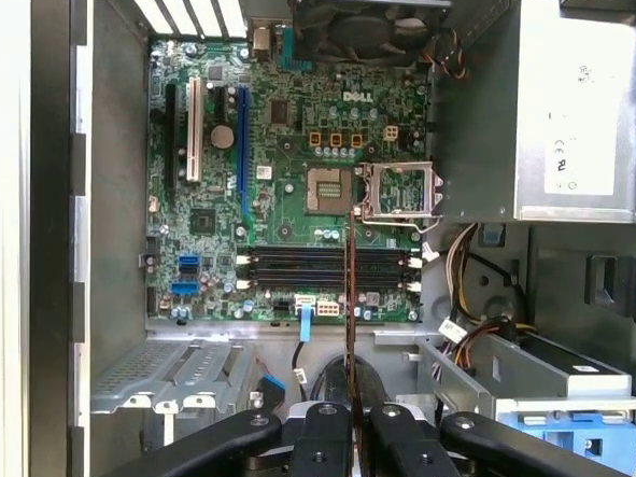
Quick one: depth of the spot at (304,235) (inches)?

15.1

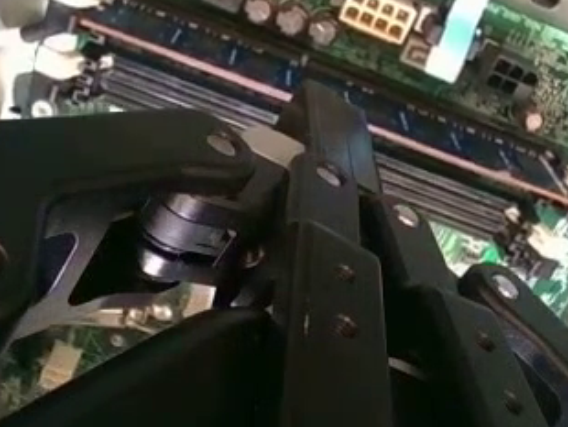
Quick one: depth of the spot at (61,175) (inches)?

3.4

